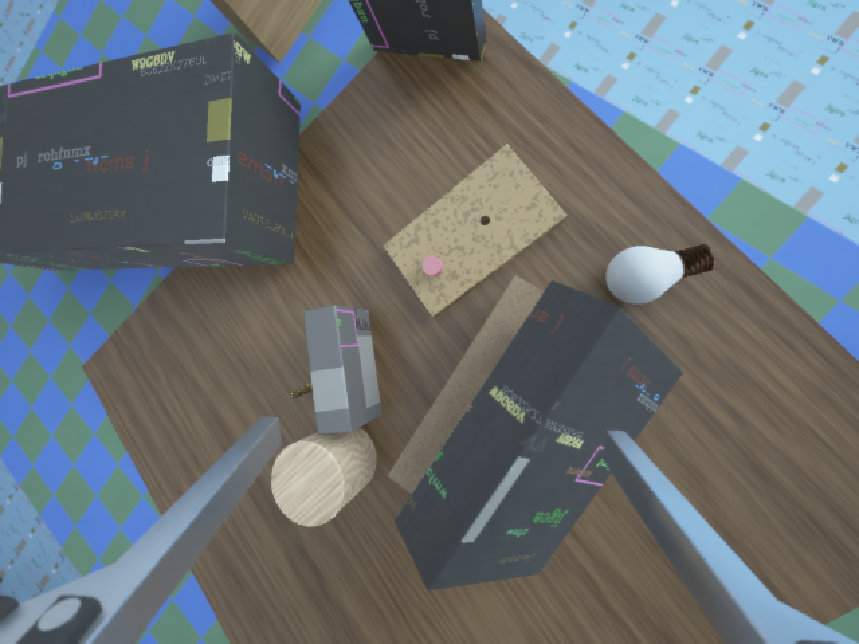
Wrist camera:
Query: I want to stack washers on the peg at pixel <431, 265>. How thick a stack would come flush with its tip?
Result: approx. 0.007 meters
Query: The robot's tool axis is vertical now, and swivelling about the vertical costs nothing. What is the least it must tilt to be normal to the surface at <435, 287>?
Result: approx. 0°
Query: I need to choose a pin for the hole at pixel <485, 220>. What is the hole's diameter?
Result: approx. 0.006 meters
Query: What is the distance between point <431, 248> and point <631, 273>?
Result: approx. 0.106 meters
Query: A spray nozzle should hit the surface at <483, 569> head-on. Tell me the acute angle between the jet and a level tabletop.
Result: approx. 39°
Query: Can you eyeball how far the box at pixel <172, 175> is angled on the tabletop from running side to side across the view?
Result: approx. 2°
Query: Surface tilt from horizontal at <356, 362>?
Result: approx. 90°
